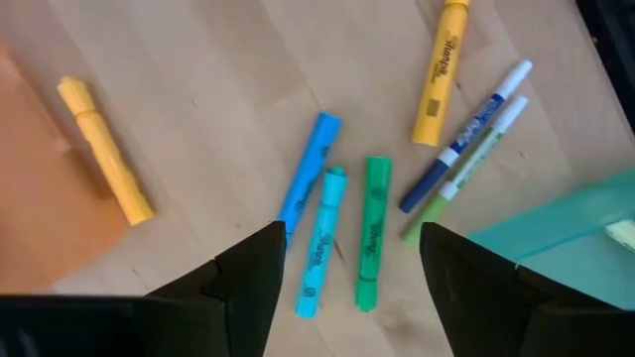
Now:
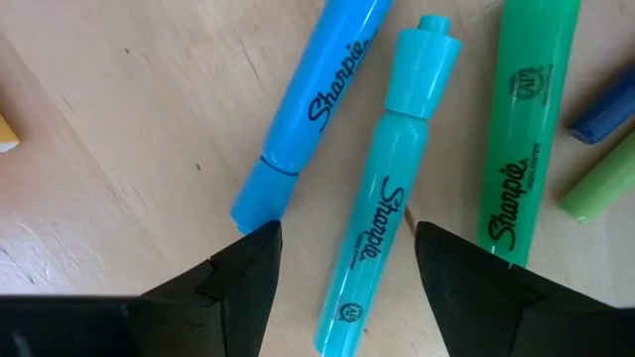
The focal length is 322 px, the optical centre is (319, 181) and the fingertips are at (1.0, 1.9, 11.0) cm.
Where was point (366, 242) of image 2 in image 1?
[314, 258]
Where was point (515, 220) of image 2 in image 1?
[375, 247]
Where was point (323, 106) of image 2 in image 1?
[300, 205]
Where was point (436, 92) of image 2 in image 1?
[340, 196]
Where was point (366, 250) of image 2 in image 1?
[315, 261]
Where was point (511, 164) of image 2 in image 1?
[373, 224]
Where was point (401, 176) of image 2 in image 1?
[327, 228]
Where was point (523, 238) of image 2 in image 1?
[378, 255]
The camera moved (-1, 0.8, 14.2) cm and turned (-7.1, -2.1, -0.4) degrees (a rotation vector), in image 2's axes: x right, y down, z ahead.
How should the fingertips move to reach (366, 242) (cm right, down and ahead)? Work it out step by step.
Same point in image 1: (314, 258)
Lens distortion: small
Corrected for the turn = (314, 258) rotated by (7.1, 2.1, 0.4) degrees = (325, 217)
Disparity in x = 325 − 366 = -41 px
Pixels from centre = 325 − 319 = 6 px
Depth = (focal length × move right − pixels from centre × move ahead) ÷ disparity = (322 × (-1) − 6 × 14.2) ÷ (-41) = (-322 − 85.2) ÷ (-41) = -407.2 ÷ (-41) = 9.9 cm
Right of the camera = (x − centre x) × depth ÷ focal length = (366 − 319) × 9.9 ÷ 322 = 1.4 cm
Down from the camera = (y − centre y) × depth ÷ focal length = (242 − 181) × 9.9 ÷ 322 = 1.9 cm
From the fingertips = (right, down, depth) − fingertips = (1.4, 1.9, 9.9) − (1.0, 1.9, 11.0) = (0.4, 0.0, -1.1) cm
Between the fingers? yes
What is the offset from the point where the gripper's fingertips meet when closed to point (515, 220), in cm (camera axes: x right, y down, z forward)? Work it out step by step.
Same point in image 1: (375, 247)
Lens distortion: small
Corrected for the turn = (375, 247) rotated by (7.1, 2.1, 0.4) degrees = (386, 207)
Disparity in x = 386 − 515 = -129 px
Pixels from centre = 386 − 319 = 67 px
Depth = (focal length × move right − pixels from centre × move ahead) ÷ disparity = (322 × (-1) − 67 × 14.2) ÷ (-129) = (-322 − 951.4) ÷ (-129) = -1273.4 ÷ (-129) = 9.9 cm
Right of the camera = (x − centre x) × depth ÷ focal length = (515 − 319) × 9.9 ÷ 322 = 6.0 cm
Down from the camera = (y − centre y) × depth ÷ focal length = (220 − 181) × 9.9 ÷ 322 = 1.2 cm
From the fingertips = (right, down, depth) − fingertips = (6.0, 1.2, 9.9) − (1.0, 1.9, 11.0) = (5.0, -0.7, -1.1) cm
Between the fingers? no
